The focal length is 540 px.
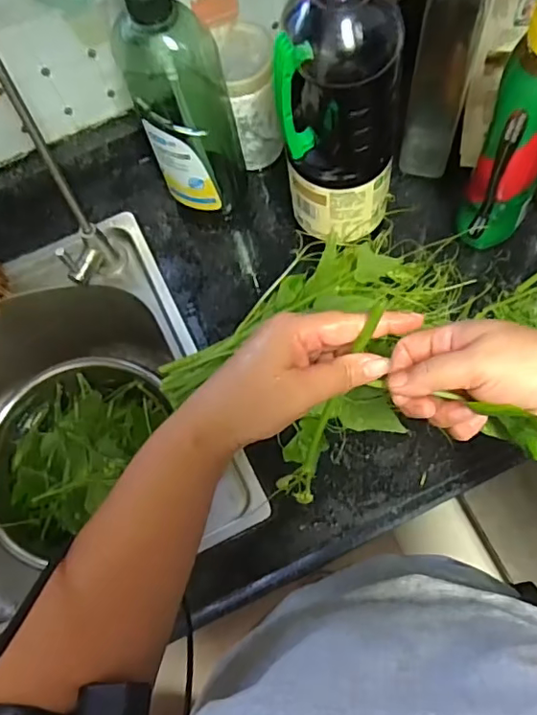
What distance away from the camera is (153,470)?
0.309m

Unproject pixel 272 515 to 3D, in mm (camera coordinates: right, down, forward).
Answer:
(5, 162, 530)

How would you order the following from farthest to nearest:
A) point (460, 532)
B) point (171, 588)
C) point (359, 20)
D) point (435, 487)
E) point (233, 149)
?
point (460, 532), point (233, 149), point (435, 487), point (359, 20), point (171, 588)

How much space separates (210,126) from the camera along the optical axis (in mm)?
592

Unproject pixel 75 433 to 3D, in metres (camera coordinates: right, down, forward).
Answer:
(-0.255, 0.107, 0.738)

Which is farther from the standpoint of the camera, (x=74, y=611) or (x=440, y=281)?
(x=440, y=281)

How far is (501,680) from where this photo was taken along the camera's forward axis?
0.723ft

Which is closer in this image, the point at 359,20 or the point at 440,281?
the point at 359,20

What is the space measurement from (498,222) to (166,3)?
37.6cm

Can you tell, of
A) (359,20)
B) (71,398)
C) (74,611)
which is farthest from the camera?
(71,398)

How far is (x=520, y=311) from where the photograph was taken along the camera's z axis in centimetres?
57.4

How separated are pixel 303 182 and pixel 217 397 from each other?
315 mm

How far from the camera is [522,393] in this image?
28.7 cm

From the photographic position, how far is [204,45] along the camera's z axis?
0.531 meters

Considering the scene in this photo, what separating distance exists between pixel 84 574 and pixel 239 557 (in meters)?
0.254

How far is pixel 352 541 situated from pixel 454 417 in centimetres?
23.5

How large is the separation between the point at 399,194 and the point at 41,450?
556mm

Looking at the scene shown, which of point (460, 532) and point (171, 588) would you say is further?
point (460, 532)

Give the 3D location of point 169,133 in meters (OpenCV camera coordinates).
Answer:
(-0.092, -0.210, 0.571)

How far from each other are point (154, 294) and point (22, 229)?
0.618 ft

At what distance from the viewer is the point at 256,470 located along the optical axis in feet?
1.797

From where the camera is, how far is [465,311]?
592 mm

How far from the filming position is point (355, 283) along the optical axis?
542 millimetres
